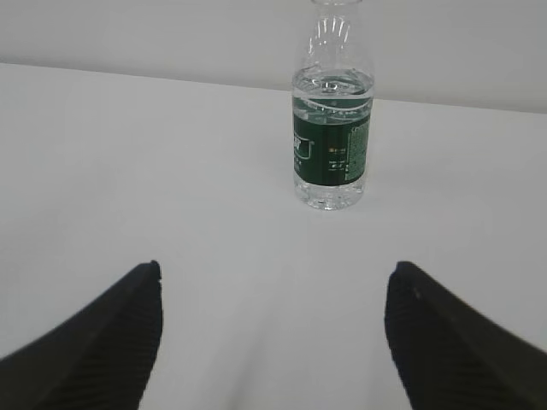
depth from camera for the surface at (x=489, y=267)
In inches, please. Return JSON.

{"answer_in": 11.3}

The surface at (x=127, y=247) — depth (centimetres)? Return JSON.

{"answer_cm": 31.9}

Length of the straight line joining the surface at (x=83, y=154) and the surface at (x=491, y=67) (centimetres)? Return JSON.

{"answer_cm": 46.1}

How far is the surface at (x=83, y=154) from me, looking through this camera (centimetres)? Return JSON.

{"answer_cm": 43.4}

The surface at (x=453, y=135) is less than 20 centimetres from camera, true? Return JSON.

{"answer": false}

